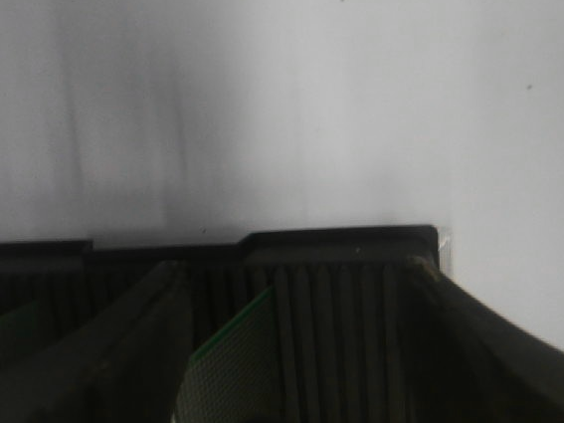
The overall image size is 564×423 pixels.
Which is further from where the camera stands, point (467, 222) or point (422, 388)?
point (467, 222)

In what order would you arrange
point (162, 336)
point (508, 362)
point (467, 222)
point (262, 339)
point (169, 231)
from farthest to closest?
point (169, 231), point (467, 222), point (262, 339), point (162, 336), point (508, 362)

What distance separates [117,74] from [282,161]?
9.6 centimetres

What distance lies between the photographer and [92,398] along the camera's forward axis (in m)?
0.072

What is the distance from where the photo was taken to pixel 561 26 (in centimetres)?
21.7

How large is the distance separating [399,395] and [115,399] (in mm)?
170

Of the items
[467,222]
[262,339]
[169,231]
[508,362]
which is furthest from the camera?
[169,231]

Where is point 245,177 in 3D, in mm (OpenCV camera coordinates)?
(-19, -17, 248)

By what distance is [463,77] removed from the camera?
0.226 meters

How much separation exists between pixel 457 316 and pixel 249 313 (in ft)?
0.410

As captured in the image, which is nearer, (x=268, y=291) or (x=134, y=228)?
(x=268, y=291)

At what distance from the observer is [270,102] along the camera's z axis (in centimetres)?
24.0

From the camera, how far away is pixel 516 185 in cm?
23.1

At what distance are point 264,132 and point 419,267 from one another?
150mm

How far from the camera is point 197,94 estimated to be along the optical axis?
244 mm

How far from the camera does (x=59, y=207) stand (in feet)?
0.865

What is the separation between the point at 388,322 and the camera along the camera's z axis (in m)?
0.216

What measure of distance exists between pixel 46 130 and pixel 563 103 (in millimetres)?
256

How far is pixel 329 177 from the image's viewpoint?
243mm

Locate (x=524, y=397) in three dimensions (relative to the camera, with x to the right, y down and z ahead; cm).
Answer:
(3.3, 2.5, 6.8)

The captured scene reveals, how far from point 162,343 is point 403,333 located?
0.052 metres

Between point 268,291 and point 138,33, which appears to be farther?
point 138,33

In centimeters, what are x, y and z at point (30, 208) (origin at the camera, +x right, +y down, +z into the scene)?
(-13.5, -0.2, 26.6)
